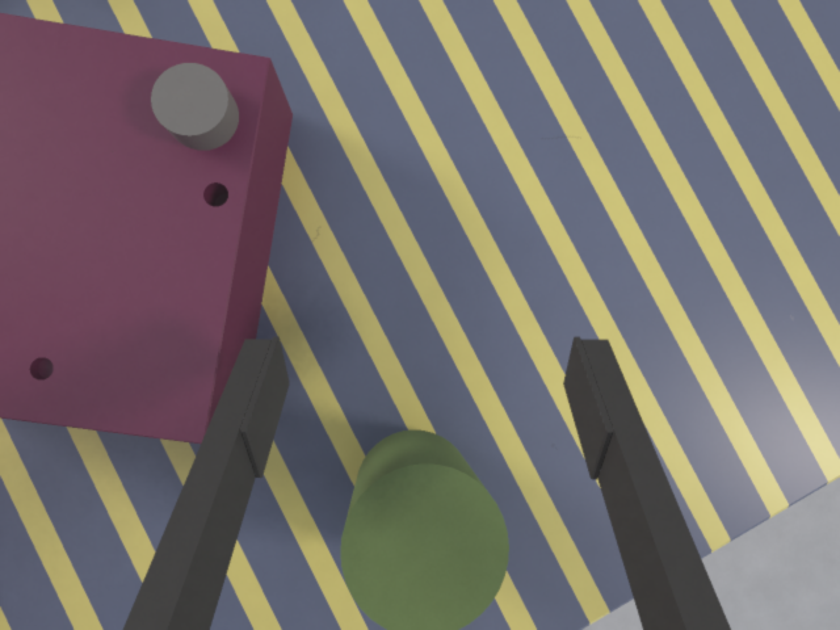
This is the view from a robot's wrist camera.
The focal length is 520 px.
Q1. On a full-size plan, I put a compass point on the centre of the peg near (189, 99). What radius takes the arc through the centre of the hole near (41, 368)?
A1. 3.8 inches

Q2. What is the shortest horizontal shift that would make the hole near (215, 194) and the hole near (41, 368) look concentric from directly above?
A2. 3.0 inches

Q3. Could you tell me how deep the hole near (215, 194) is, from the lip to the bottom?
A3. 0.4 inches

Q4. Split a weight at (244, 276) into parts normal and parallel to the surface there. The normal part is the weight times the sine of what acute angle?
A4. 0°

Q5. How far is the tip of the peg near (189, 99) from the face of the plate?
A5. 0.5 inches

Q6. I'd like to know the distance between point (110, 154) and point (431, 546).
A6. 6.2 inches

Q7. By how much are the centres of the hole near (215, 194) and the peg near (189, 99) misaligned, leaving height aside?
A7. 1.1 inches

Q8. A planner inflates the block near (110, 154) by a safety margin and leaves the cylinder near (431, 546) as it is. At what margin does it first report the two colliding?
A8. 2.0 inches

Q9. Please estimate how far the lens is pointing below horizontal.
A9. 85°

